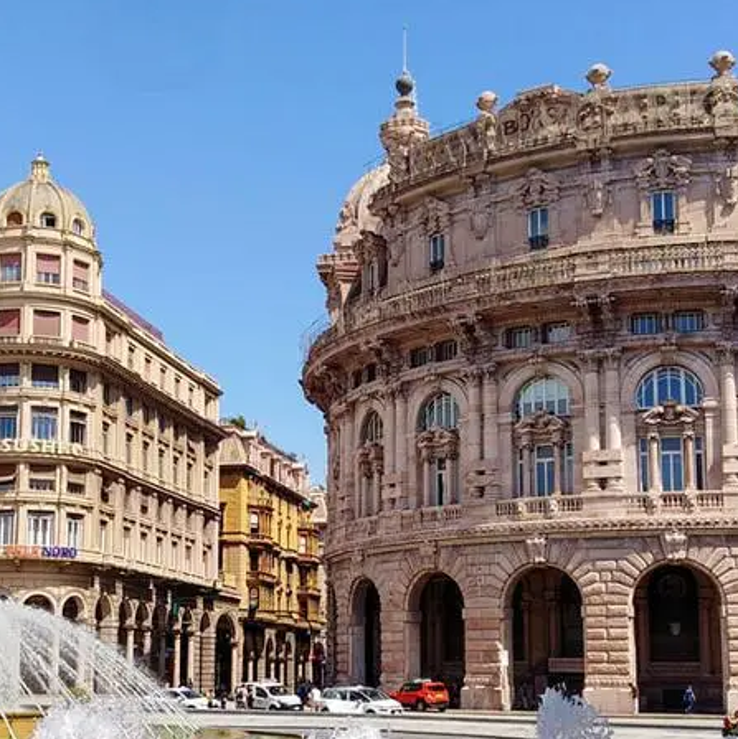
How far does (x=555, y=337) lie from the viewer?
145 feet

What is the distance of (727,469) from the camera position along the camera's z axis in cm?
4158

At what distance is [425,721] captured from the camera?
3734cm

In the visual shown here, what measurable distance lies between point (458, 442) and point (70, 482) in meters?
20.9

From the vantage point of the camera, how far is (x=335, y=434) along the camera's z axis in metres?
52.3

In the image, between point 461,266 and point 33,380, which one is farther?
point 33,380

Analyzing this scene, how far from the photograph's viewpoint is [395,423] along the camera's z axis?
155 ft

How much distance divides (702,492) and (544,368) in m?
6.62

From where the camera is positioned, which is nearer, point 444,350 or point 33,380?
point 444,350

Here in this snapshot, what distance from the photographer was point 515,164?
4555cm

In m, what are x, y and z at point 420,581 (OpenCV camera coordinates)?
(1.78, 7.36, 45.27)

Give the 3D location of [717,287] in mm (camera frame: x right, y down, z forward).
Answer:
(10954, -2539, 42053)

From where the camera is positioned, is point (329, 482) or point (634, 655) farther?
point (329, 482)

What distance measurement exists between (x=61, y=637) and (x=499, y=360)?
22645 millimetres

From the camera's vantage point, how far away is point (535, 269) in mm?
43857

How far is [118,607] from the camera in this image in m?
60.6

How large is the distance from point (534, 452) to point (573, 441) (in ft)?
4.82

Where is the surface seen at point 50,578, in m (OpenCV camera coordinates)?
(-13.92, 9.11, 56.44)

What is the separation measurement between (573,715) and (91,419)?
50856 mm

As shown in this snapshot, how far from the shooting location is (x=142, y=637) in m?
64.0

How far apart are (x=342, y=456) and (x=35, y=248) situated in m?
18.9
